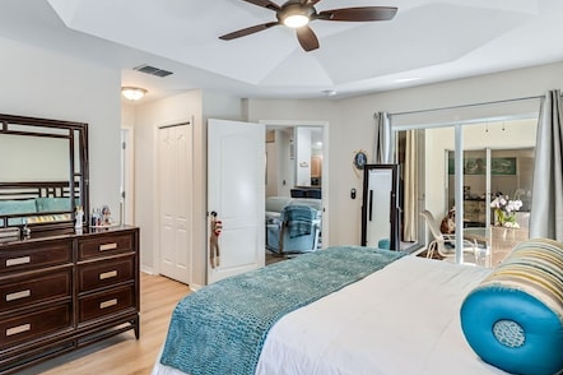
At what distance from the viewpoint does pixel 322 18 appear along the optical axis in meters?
2.13

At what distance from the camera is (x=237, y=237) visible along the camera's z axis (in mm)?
4595

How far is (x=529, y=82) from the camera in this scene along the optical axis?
3711 mm

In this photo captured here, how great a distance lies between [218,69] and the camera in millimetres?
3486

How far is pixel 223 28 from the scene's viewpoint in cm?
283

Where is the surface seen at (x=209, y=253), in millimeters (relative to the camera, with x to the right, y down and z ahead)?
(-869, 766, 4366)

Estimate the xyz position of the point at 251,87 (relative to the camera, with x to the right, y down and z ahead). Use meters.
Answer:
(-0.35, -1.16, 4.12)

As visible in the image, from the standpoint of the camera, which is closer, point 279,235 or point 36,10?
point 36,10

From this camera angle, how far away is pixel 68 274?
261cm

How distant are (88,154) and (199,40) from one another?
1.44m

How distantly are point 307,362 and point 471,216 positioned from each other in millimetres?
3566

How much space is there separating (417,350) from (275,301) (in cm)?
68

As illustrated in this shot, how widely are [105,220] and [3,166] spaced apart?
2.98 ft

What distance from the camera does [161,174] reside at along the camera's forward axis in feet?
15.7

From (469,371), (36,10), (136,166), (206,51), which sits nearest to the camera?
(469,371)

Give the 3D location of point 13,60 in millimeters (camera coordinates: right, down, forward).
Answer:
(-2140, -1009, 2654)

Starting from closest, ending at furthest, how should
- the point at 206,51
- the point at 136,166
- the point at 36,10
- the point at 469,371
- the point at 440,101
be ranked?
1. the point at 469,371
2. the point at 36,10
3. the point at 206,51
4. the point at 440,101
5. the point at 136,166

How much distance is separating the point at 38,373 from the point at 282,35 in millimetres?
3243

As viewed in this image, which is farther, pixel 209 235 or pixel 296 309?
pixel 209 235

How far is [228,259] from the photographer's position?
4529 millimetres

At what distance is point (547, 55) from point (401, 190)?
2.09 meters

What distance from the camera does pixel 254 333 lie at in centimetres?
166

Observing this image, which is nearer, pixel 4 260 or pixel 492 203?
pixel 4 260
